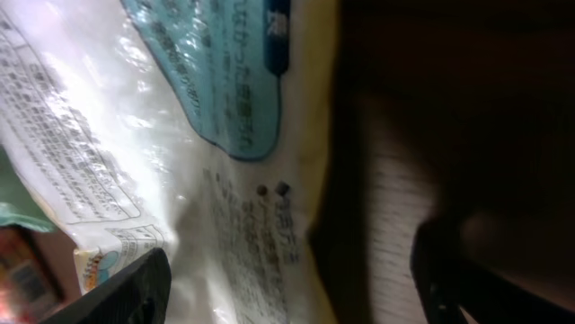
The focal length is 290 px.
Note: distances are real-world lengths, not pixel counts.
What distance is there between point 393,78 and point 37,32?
112mm

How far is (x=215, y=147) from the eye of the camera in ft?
0.291

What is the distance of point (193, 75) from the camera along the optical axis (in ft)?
0.275

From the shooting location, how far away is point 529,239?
0.081 meters

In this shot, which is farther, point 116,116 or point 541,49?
point 116,116

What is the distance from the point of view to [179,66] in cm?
8.5

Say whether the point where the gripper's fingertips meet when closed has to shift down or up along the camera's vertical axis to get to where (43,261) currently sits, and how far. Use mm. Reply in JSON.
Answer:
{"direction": "down", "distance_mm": 39}

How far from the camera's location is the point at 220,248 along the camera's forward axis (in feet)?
0.336

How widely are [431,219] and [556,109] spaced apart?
0.137ft

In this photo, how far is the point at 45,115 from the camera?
106 mm

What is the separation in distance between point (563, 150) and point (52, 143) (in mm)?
163

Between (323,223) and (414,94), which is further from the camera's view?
(323,223)

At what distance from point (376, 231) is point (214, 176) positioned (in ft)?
0.188

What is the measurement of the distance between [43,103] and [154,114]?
4.4 cm

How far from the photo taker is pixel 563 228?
0.077 metres

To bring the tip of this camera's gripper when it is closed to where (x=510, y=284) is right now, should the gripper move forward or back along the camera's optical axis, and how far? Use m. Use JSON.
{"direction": "back", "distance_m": 0.032}

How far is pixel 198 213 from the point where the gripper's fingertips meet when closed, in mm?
36

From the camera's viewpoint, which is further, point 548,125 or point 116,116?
point 116,116

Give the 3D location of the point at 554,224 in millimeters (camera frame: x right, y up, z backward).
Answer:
(72, -17, -78)

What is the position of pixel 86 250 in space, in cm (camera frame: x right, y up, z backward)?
(-9.3, -4.2, -13.5)

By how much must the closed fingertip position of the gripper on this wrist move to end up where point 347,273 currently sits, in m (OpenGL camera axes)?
(0.024, -0.007, -0.014)

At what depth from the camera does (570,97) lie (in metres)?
0.068

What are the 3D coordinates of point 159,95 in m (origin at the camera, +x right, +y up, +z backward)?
(-0.041, 0.021, -0.094)

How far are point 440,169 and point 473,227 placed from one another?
2.0 centimetres

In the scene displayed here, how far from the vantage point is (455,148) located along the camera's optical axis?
8.1cm
